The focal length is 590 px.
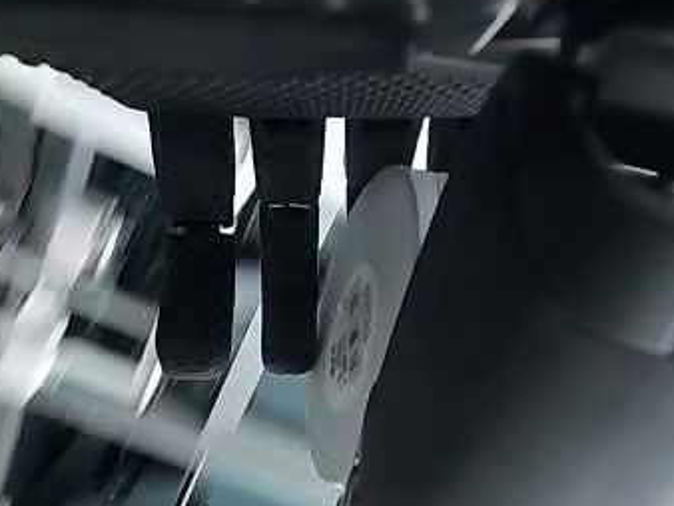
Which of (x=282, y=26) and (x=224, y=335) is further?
(x=224, y=335)

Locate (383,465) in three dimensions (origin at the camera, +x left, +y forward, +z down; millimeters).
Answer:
(-5, 64, 23)

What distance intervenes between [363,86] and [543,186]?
0.106 feet

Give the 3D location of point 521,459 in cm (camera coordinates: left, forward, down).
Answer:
(-1.7, 5.3, 1.9)

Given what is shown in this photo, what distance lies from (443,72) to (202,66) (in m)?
0.026

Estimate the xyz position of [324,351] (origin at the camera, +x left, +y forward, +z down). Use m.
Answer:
(0.003, 0.143, 0.024)

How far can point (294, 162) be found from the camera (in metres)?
0.136

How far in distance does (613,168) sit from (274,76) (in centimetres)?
3.2

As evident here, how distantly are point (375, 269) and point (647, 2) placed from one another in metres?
0.070

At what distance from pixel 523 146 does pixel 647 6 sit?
13 millimetres

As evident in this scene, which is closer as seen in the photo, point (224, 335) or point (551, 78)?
point (551, 78)

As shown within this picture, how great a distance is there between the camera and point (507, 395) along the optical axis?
0.051m

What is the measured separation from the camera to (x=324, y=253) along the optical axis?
0.163 meters

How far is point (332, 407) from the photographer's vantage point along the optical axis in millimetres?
129

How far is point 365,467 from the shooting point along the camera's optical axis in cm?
6.8

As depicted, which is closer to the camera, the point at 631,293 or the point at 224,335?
the point at 631,293

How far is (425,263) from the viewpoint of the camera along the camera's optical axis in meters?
0.059

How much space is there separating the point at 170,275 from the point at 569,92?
107 mm

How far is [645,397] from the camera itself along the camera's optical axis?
48 millimetres

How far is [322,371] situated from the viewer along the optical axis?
14.3 centimetres

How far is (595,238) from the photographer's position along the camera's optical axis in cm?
4.4
